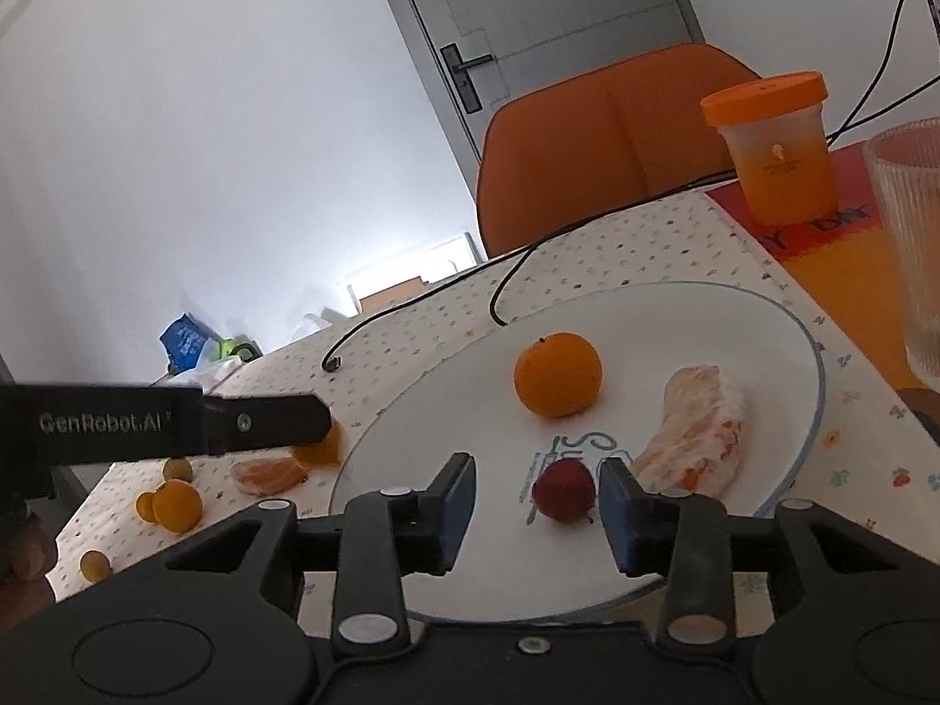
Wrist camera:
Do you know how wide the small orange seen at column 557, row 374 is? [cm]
Just about 4.4 centimeters.

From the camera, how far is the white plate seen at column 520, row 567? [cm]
It's roughly 19.8 centimeters from the lens.

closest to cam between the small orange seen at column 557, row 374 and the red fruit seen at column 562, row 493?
I'd say the red fruit.

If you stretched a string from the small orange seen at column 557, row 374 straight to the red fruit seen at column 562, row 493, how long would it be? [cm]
About 7.4 centimeters.

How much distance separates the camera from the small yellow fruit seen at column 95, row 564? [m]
Its depth is about 0.294 meters.

